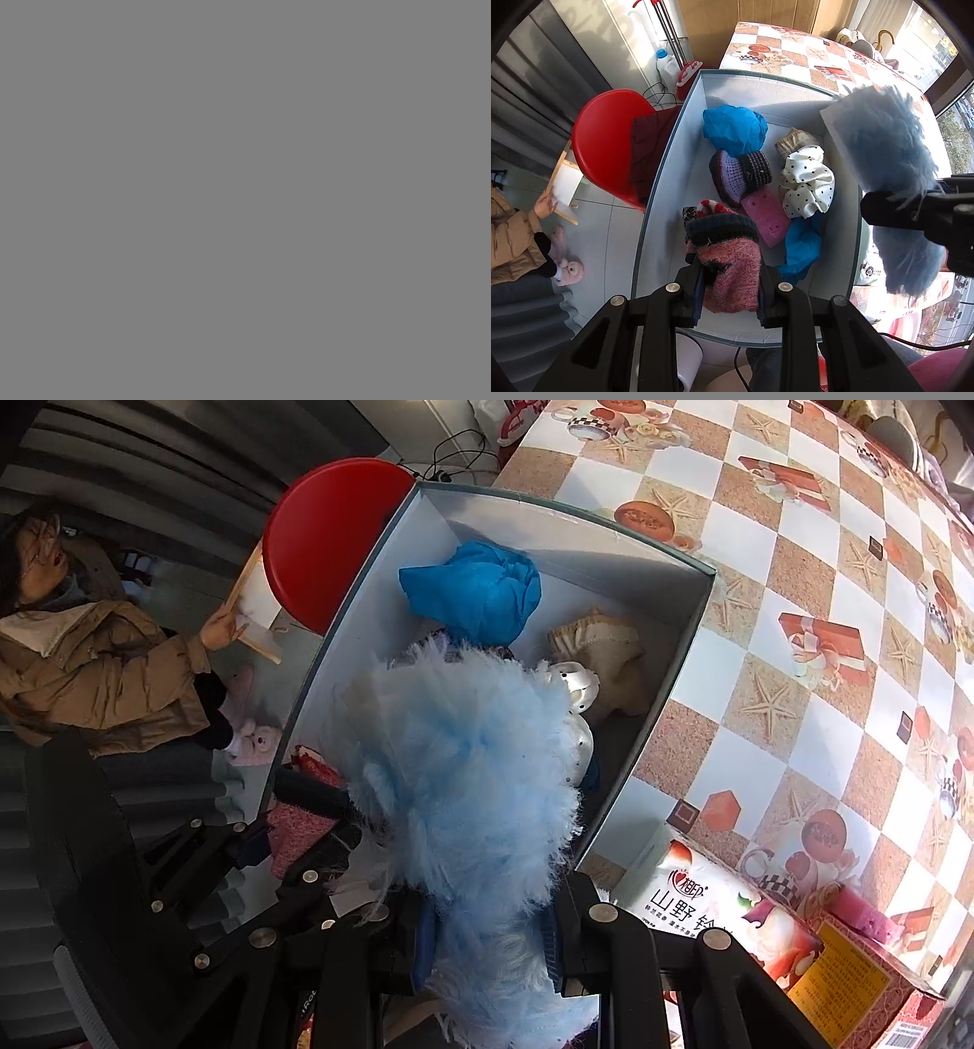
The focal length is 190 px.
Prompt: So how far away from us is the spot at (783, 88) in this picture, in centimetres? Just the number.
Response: 20.2

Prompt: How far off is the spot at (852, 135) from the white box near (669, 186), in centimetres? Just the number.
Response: 17.7

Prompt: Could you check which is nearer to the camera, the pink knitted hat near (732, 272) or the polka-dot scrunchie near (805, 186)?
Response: pink knitted hat

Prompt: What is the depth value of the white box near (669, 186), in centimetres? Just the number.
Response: 19.5

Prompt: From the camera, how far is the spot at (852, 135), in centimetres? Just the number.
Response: 6.3

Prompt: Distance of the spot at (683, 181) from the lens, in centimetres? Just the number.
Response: 23.9

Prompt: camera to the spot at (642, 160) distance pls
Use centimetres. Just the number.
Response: 52.2

